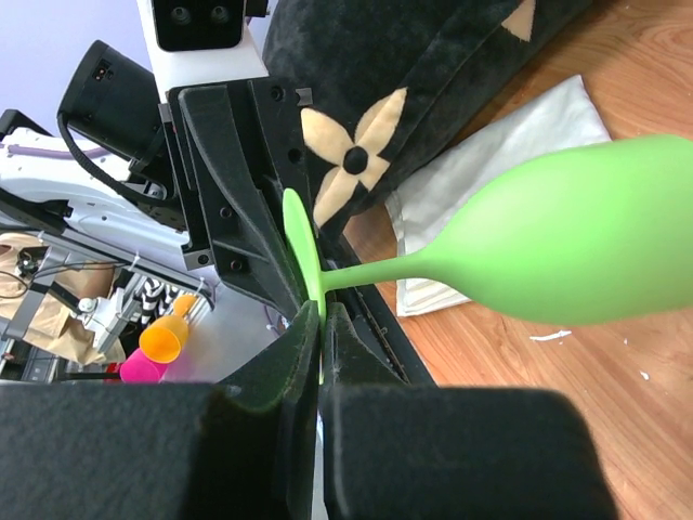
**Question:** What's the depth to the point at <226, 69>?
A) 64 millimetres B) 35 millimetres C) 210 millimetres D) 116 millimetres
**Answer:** C

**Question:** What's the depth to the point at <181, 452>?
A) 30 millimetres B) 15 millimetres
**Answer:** A

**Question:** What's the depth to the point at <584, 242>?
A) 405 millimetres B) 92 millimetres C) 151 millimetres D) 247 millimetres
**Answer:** C

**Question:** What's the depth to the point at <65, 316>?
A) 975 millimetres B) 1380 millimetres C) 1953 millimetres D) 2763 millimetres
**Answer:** B

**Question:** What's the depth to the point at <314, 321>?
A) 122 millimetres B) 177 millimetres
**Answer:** A

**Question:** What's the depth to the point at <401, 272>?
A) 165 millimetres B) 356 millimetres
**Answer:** A

